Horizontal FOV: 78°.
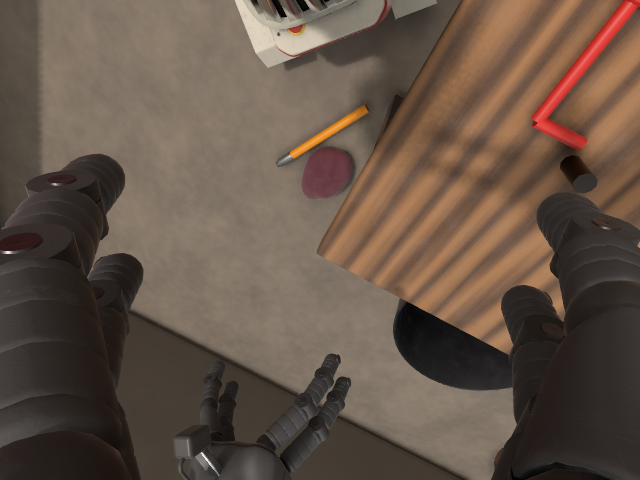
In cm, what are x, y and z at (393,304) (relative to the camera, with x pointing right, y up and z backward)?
(30.3, -26.6, -162.4)

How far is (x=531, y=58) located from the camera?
39.1 cm

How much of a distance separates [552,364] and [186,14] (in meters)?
1.41

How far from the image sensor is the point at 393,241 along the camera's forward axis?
1.782 feet

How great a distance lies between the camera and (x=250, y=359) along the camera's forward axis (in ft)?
6.74

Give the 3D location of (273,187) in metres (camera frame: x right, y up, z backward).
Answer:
(-0.172, 0.194, -1.455)

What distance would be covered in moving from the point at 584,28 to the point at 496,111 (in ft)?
0.33

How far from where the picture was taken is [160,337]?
2017 millimetres

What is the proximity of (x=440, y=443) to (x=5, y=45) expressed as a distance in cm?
256.6

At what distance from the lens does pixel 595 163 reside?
0.43 m

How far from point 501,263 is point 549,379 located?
0.51m

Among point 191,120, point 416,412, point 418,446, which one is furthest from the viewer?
point 418,446

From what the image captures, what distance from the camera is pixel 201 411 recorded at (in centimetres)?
41.1

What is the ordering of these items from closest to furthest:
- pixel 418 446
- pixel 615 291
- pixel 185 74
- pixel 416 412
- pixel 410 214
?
pixel 615 291, pixel 410 214, pixel 185 74, pixel 416 412, pixel 418 446

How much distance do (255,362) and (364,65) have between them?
5.046ft

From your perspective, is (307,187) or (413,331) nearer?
(413,331)

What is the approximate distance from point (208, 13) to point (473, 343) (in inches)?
52.05

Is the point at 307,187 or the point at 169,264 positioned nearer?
the point at 307,187

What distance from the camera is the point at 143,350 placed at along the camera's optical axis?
1.93 meters

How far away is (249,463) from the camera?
336 mm

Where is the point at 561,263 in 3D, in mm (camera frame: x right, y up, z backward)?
(60, -6, -97)

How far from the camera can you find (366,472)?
6.423 ft
